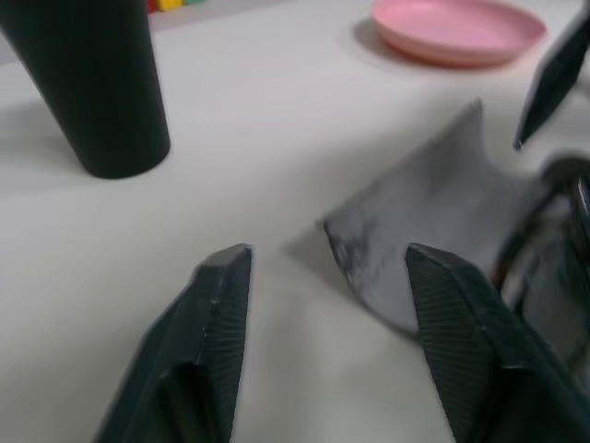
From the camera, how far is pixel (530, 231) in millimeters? From the lens, pixel (530, 231) is about 199mm away.
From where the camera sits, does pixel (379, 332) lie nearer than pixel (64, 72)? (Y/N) Y
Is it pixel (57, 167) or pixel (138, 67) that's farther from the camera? Out of pixel (57, 167) and pixel (138, 67), the one further from the camera is pixel (57, 167).
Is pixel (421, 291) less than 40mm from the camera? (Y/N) N
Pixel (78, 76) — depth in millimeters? The depth at pixel (78, 76) is 181mm.
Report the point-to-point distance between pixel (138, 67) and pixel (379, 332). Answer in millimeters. The segment joining pixel (138, 67) and pixel (379, 332) has a length of 179mm.
